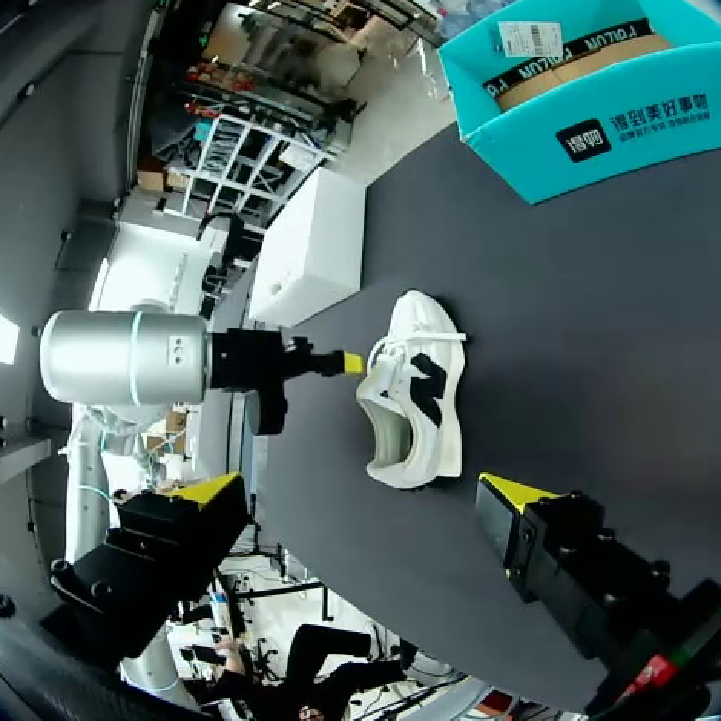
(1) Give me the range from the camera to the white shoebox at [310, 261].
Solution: Approximately 61.9 cm.
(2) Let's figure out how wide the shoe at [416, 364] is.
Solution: 13.2 cm or so.
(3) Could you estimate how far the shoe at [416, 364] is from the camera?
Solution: Its depth is about 42.2 cm.
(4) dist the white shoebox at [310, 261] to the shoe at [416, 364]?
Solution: That's roughly 33.4 cm.
